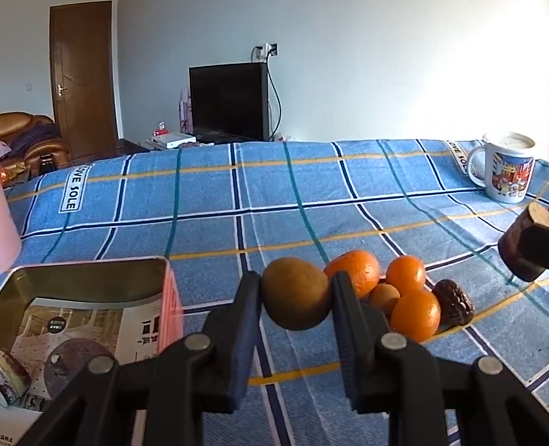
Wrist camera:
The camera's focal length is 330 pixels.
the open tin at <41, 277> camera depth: 8.7 inches
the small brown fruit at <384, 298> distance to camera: 8.9 inches
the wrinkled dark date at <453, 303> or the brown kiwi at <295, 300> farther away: the wrinkled dark date
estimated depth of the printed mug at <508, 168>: 15.1 inches
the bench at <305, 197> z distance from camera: 16.3 inches
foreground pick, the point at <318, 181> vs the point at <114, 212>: the point at <114, 212>
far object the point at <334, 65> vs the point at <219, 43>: the point at <219, 43>
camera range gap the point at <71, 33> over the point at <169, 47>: 20.7 inches
